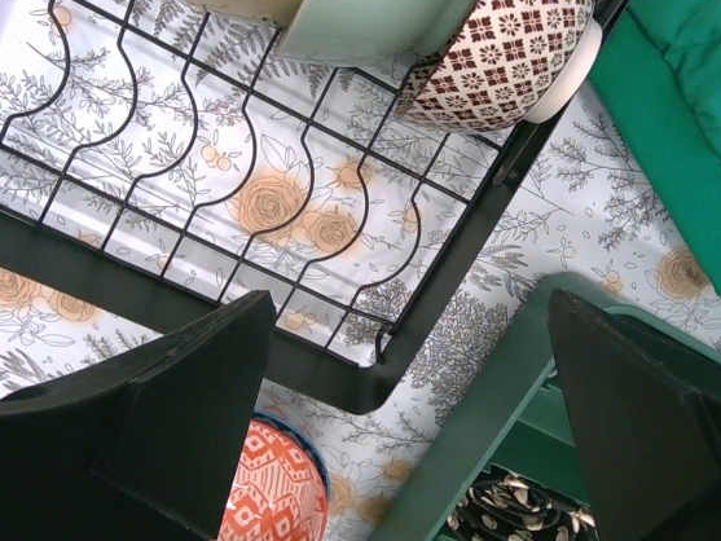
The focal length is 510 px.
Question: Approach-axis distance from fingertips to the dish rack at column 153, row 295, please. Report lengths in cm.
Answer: 7.9 cm

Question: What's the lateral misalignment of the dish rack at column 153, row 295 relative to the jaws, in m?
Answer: 0.150 m left

